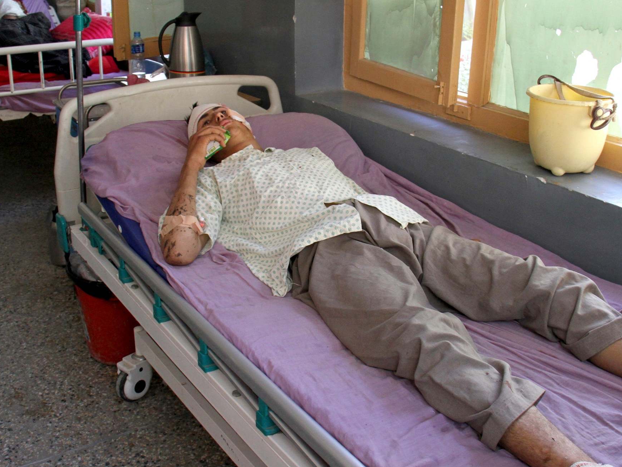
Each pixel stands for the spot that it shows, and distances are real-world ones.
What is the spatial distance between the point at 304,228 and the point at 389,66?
4.10 ft

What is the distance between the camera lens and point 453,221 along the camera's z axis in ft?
7.38

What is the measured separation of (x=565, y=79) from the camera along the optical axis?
87.1 inches

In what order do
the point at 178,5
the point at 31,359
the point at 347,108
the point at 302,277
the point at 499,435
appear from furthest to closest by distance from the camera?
the point at 178,5 → the point at 347,108 → the point at 31,359 → the point at 302,277 → the point at 499,435

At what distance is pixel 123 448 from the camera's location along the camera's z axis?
195 cm

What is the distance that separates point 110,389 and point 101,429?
20cm

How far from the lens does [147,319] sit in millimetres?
1948

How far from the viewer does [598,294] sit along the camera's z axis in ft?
5.41

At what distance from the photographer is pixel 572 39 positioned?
216cm

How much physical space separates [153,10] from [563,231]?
2561 mm

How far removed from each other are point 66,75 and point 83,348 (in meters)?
2.18

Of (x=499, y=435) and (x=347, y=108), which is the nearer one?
(x=499, y=435)

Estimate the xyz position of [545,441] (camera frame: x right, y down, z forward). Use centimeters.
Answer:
(44, 39, 125)

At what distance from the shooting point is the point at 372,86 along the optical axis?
3016 mm

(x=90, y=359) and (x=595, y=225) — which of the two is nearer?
(x=595, y=225)

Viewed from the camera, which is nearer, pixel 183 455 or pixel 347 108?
pixel 183 455

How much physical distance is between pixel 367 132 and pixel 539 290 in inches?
49.1

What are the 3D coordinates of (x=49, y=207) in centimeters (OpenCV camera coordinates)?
(-149, -15, 373)

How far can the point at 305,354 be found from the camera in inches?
60.9

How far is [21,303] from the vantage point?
2.74 m

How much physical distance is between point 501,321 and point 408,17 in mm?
1525

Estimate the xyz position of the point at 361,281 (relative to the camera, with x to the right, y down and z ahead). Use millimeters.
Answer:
(126, 120, 1669)

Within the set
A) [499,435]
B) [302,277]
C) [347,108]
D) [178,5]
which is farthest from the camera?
[178,5]
